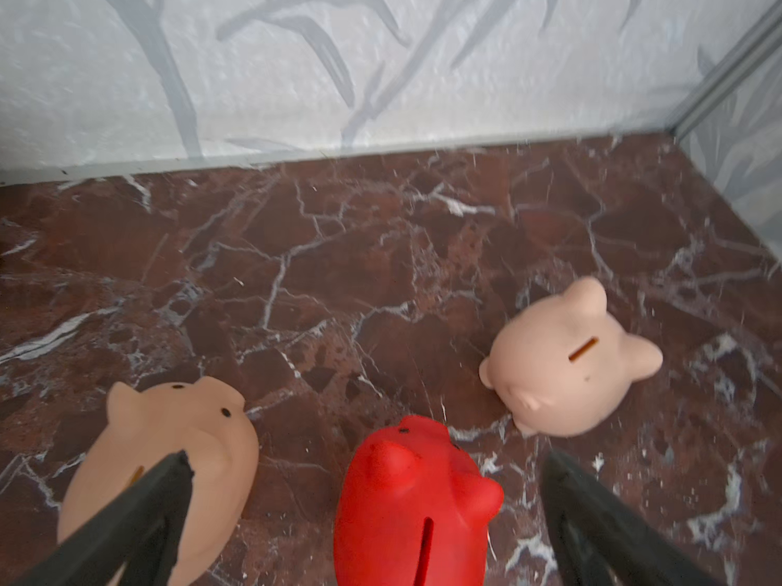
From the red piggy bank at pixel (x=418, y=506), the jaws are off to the left as seen in the photo.
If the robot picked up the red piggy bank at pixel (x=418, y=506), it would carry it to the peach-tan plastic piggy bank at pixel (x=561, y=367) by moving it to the right in the frame.
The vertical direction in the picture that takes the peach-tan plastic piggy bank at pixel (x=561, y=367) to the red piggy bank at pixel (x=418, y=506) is down.
